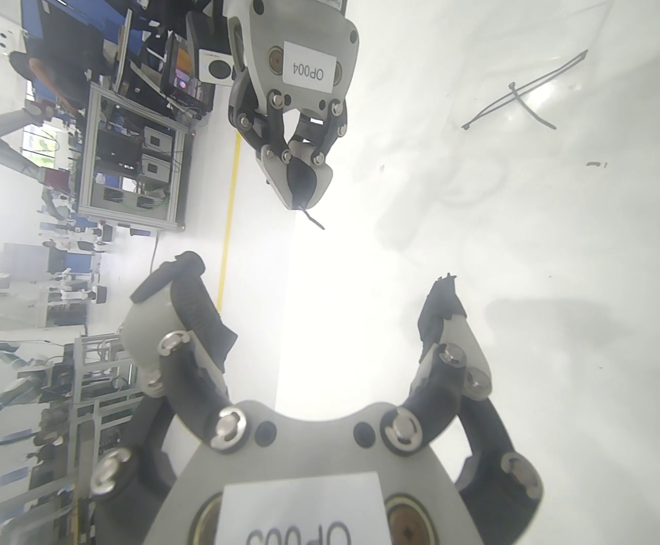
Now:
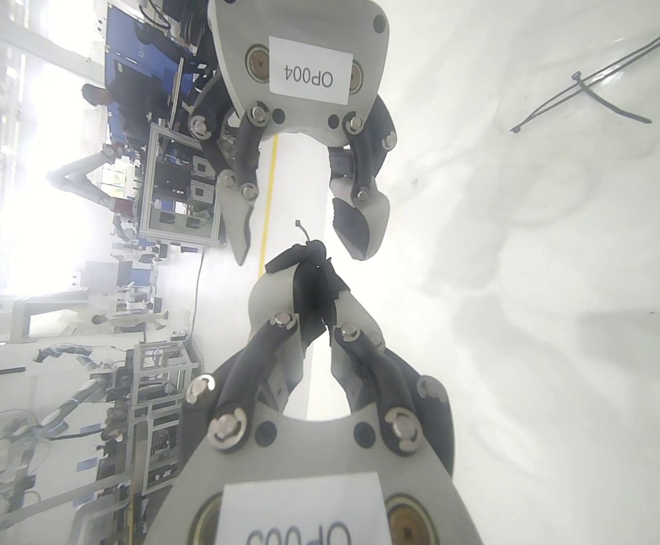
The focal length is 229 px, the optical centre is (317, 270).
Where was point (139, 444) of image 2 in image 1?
[84, 445]
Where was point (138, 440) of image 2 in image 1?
[83, 441]
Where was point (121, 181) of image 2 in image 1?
[50, 149]
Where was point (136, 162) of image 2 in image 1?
[71, 127]
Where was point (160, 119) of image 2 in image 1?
[101, 79]
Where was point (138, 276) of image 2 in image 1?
[76, 261]
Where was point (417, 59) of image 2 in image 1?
[387, 52]
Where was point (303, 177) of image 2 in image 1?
hidden
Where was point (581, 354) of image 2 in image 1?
[502, 310]
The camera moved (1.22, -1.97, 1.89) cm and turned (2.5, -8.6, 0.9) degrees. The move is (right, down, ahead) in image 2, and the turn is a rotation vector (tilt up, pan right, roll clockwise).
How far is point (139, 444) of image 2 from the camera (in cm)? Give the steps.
In image 1: (84, 445)
Lens distortion: small
Corrected for the turn = (84, 445) rotated by (-2.5, 8.6, -0.9) degrees = (142, 441)
Parallax in x = 142 − 139 = 3 px, too small to triangulate
Estimated depth ≈ 284.2 cm
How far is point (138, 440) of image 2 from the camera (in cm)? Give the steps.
In image 1: (83, 441)
Lens distortion: small
Corrected for the turn = (83, 441) rotated by (-2.5, 8.6, -0.9) degrees = (141, 437)
Parallax in x = 141 − 138 = 3 px, too small to triangulate
Estimated depth ≈ 289.1 cm
